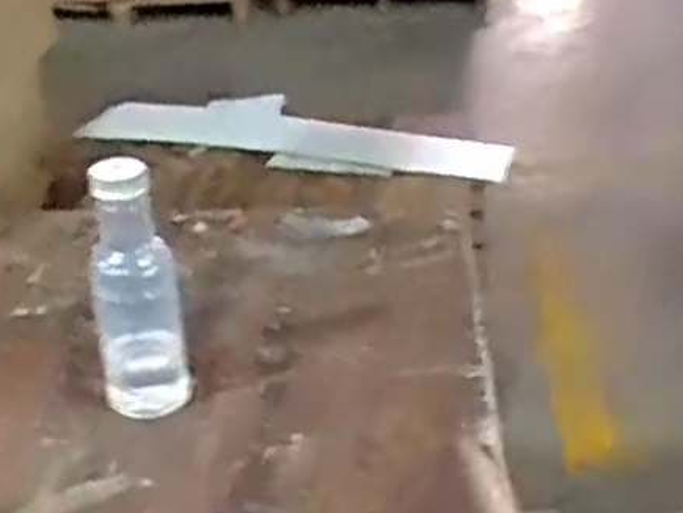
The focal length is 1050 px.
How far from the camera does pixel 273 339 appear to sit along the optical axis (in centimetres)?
93.6

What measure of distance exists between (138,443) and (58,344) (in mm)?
180

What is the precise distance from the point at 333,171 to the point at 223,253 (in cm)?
151.8

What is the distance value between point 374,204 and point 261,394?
1815mm

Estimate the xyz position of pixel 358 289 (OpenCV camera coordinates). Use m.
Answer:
(0.018, 0.034, 1.094)

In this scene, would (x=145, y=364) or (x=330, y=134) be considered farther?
(x=330, y=134)

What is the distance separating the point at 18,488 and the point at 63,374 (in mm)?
161

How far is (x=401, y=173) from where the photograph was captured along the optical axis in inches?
100.93

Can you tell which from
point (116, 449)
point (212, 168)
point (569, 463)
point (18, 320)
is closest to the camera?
point (116, 449)

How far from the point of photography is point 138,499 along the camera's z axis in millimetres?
766

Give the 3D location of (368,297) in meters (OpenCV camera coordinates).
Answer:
(0.028, 0.043, 1.110)

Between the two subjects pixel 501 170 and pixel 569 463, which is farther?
pixel 501 170

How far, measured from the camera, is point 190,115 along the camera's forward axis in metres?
2.812

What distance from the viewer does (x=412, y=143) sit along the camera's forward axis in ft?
8.610

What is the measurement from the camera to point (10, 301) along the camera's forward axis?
106.2 centimetres

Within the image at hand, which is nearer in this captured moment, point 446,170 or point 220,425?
point 220,425

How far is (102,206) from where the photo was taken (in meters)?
0.795

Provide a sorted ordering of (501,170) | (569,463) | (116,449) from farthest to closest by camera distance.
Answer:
(501,170) → (569,463) → (116,449)

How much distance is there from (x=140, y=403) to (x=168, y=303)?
0.285 ft

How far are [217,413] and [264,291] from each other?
171mm

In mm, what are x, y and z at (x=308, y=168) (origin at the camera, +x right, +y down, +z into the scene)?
(-83, -220, 2639)

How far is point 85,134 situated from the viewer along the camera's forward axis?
2.879 m

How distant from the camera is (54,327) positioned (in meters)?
1.007
